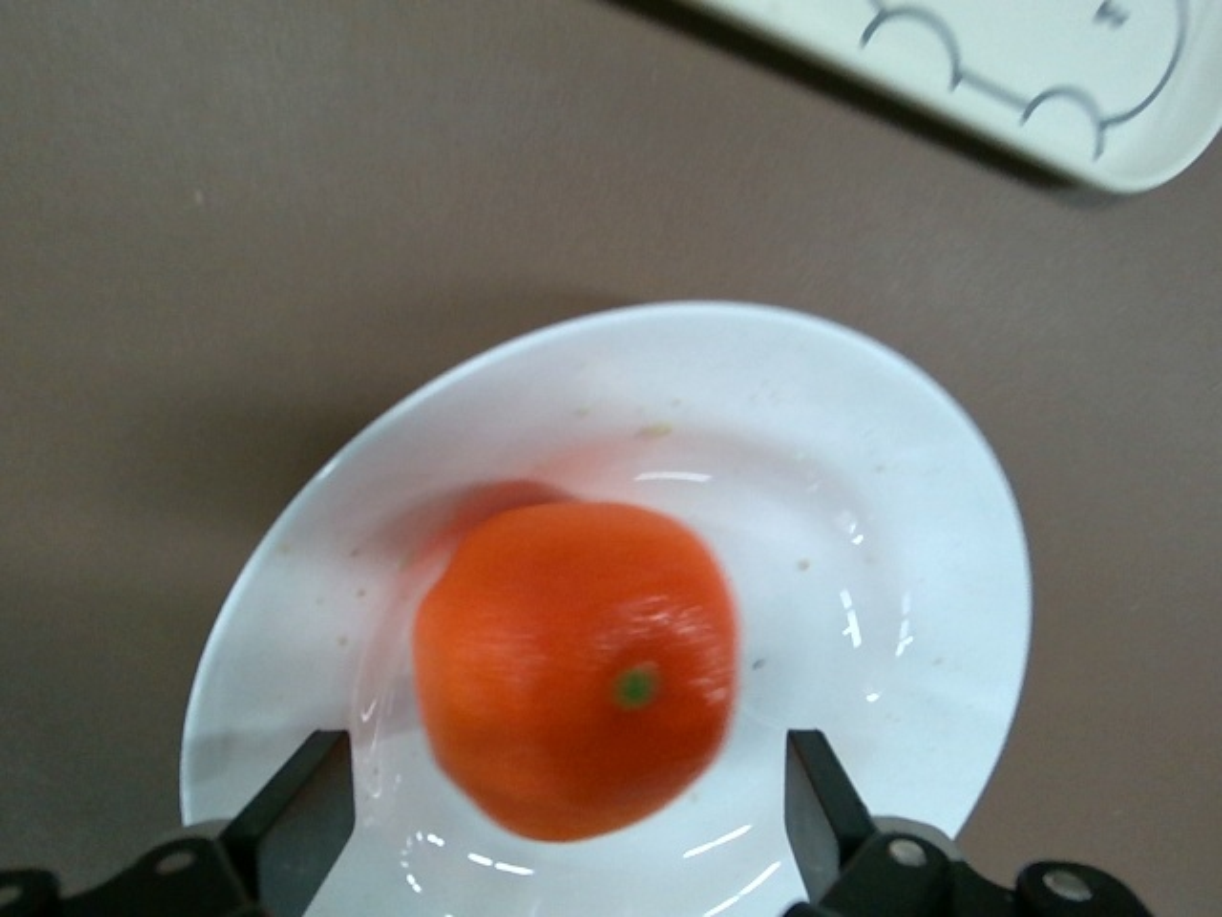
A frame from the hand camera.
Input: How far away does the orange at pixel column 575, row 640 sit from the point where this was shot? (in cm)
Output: ~14.2 centimeters
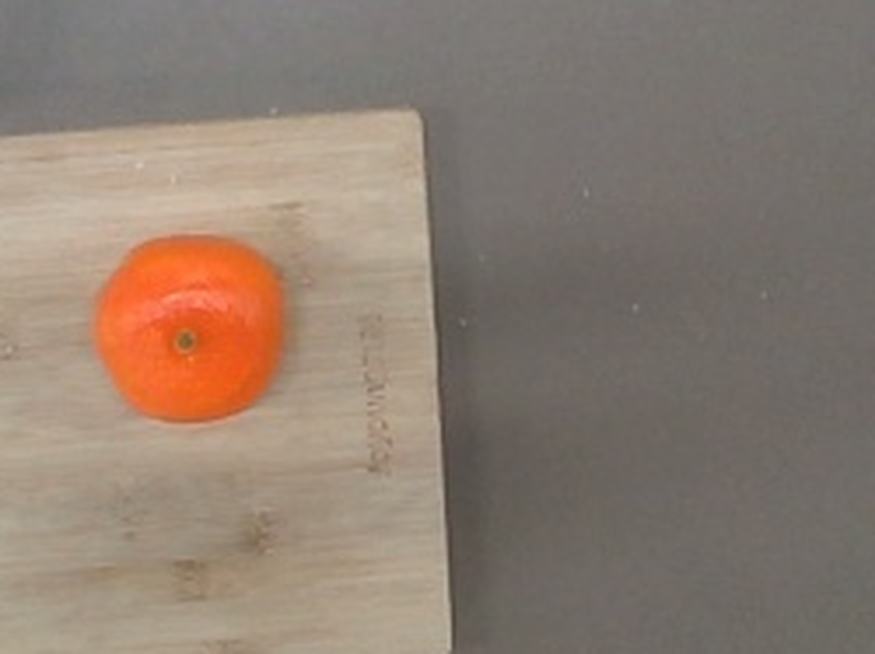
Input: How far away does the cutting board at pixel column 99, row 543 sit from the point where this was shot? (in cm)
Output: ~57.5 centimeters
